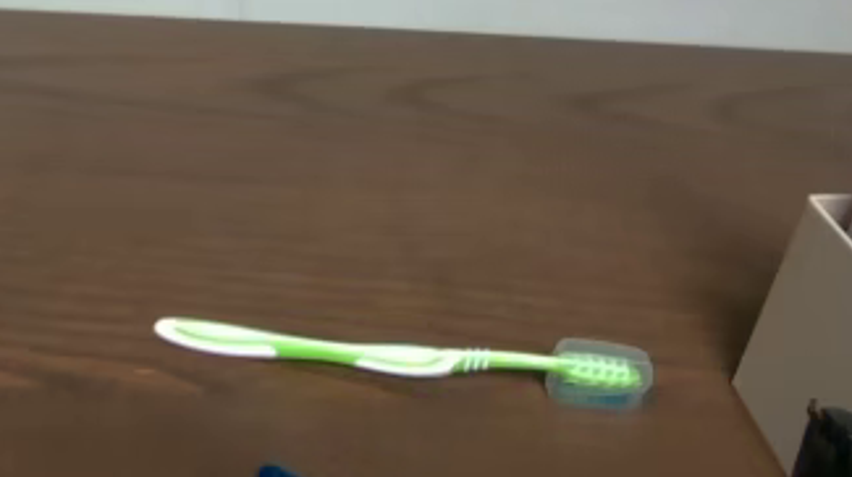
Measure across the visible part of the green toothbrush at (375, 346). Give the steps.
Real span ~ 19.4 cm
Edges: (159, 319), (650, 381)
Span in the image = sqrt((650 - 159)**2 + (381 - 319)**2) = 495 px
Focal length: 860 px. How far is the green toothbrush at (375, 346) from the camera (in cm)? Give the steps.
Distance = focal length * real span / span in the image = 860 * 19.4 / 495 = 33.7 cm
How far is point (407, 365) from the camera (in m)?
0.329
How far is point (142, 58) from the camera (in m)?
0.554
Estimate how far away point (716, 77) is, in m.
0.588
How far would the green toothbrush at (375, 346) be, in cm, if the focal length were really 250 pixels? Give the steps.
Distance = focal length * real span / span in the image = 250 * 19.4 / 495 = 9.8 cm
